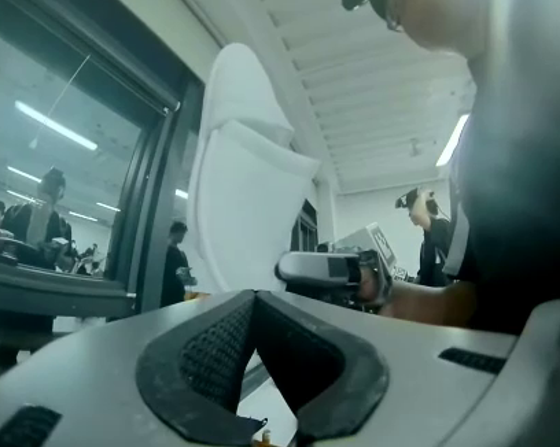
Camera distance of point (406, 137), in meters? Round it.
2.56
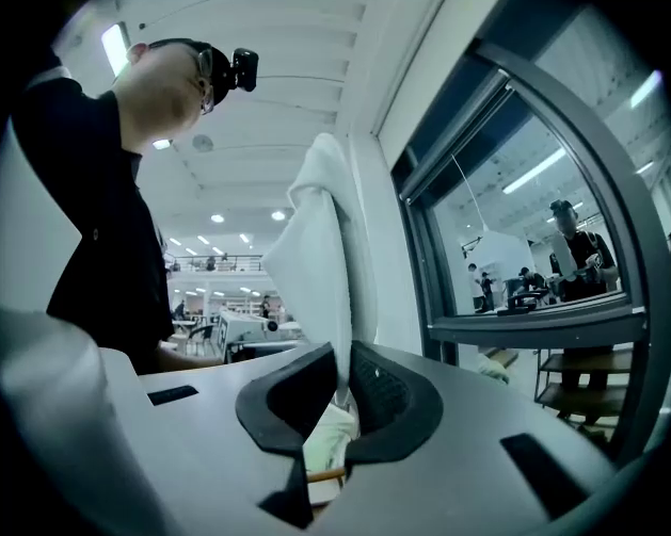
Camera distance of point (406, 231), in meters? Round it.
0.90
